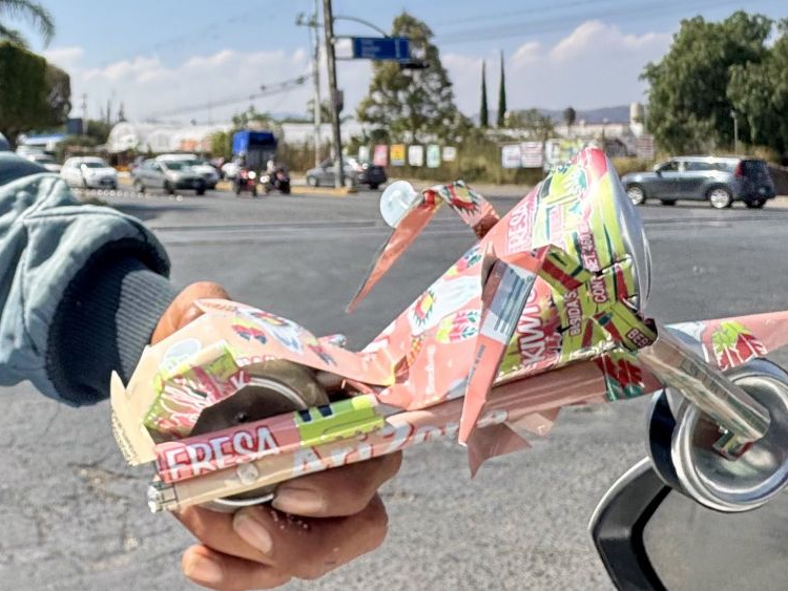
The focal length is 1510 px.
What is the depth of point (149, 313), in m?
0.80
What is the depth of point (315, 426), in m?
0.64
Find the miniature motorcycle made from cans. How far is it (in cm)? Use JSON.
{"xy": [474, 363], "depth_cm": 60.7}
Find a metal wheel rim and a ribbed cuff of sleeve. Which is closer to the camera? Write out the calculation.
Metal wheel rim: pixel (775, 438), depth: about 64.4 cm
Ribbed cuff of sleeve: pixel (105, 321), depth: about 80.2 cm
Compare the depths: 64.4 < 80.2
Closer to the camera: metal wheel rim
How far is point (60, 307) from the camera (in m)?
0.79
